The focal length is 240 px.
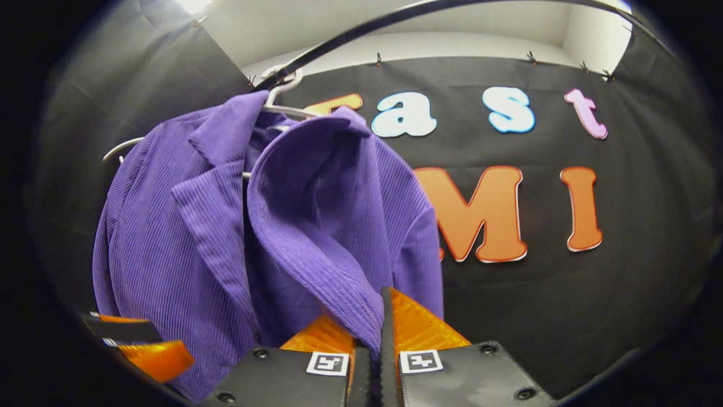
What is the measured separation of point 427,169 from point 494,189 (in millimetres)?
224

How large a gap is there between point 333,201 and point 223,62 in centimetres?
112.3

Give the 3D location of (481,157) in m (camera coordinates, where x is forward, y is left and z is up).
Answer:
(0.647, -0.381, 0.160)

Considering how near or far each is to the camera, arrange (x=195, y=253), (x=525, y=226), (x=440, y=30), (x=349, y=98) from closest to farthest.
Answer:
(x=195, y=253), (x=525, y=226), (x=349, y=98), (x=440, y=30)

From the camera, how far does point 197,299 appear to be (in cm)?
13.7

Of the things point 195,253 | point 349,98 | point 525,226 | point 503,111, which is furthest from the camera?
point 349,98

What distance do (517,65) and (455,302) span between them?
3.815 ft

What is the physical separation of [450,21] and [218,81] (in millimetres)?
2062

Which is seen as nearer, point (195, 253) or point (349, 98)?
point (195, 253)

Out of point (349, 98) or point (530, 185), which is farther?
point (349, 98)

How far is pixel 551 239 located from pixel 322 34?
241.2cm

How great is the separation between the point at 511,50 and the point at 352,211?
7.501 ft

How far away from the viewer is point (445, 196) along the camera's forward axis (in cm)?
65.0

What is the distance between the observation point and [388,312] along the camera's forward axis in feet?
0.342

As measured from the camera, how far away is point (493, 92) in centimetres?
70.5

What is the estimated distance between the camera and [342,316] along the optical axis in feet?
0.294

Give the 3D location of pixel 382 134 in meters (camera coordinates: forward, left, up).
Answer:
(0.794, -0.076, 0.283)

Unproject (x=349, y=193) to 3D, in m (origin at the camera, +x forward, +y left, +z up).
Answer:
(0.181, 0.009, 0.009)

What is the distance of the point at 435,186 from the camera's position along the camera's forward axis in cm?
66.7

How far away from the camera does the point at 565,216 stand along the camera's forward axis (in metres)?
0.516

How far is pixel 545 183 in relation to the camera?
1.841 feet

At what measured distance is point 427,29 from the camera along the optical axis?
5.065 ft

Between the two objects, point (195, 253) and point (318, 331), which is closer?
point (318, 331)
